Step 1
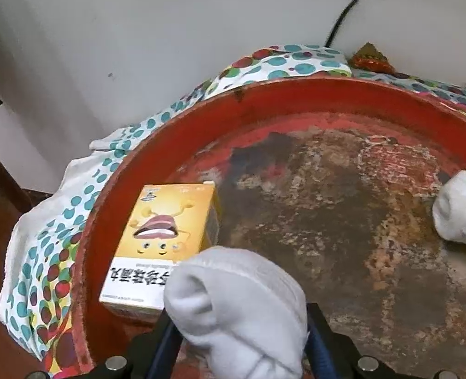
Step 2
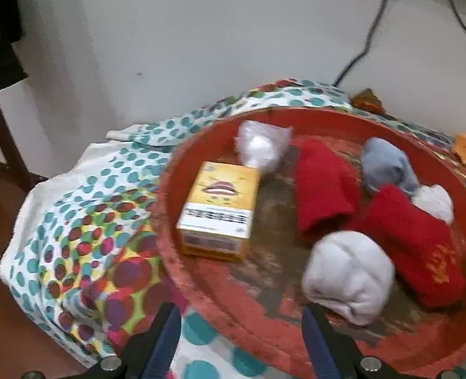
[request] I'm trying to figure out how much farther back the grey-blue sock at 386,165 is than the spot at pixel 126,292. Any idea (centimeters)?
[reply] About 5.1 centimetres.
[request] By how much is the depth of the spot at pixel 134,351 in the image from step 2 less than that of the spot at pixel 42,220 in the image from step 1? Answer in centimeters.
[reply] 36.8 centimetres.
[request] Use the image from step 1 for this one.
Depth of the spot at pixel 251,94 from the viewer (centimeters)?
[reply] About 25.4 centimetres.
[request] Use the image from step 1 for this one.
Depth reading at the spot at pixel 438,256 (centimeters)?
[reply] About 14.3 centimetres.
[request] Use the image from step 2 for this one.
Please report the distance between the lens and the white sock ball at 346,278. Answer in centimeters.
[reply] About 15.7 centimetres.
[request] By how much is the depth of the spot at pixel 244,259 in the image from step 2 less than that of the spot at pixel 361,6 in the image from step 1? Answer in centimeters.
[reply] 9.7 centimetres.
